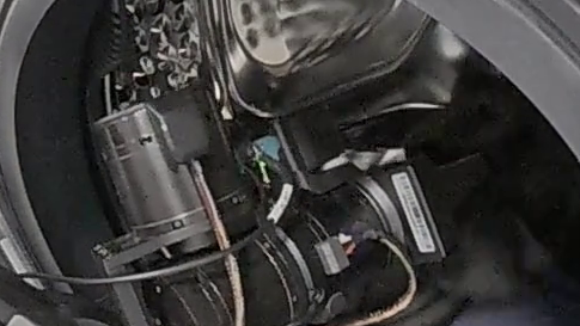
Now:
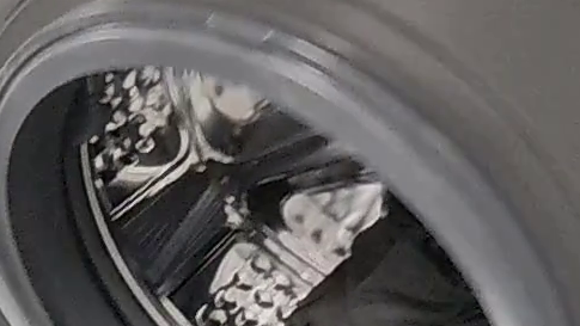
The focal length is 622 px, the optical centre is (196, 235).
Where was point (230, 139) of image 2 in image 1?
[267, 91]
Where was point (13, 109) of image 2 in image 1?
[24, 15]
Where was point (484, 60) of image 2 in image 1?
out of view
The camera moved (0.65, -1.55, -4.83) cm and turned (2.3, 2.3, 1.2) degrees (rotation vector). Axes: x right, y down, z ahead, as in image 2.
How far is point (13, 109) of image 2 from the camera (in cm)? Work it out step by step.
In image 1: (24, 15)
Lens distortion: too large to triangulate
Depth ≈ 27.6 cm
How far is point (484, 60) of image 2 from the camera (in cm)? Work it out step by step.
In image 1: out of view, so can't triangulate
Depth ≈ 14.7 cm
